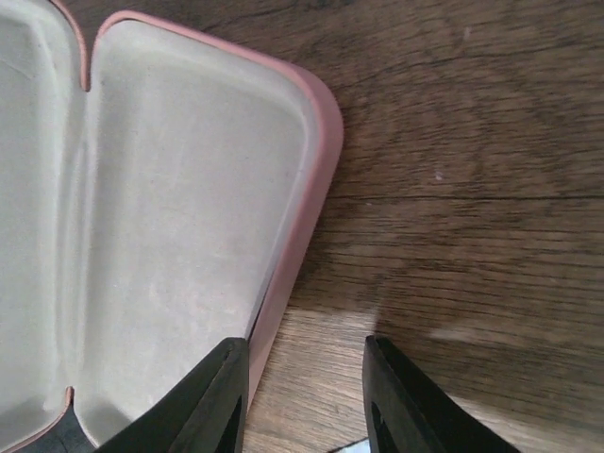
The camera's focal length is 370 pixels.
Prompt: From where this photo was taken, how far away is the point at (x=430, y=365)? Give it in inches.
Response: around 3.6 in

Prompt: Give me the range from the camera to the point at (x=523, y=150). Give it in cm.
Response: around 7.0 cm

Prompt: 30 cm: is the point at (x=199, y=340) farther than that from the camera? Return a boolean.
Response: false

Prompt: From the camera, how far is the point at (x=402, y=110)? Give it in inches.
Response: around 3.1 in

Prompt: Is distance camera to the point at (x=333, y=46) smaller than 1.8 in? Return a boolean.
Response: false

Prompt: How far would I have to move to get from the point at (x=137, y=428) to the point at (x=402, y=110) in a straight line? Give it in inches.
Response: around 3.0 in

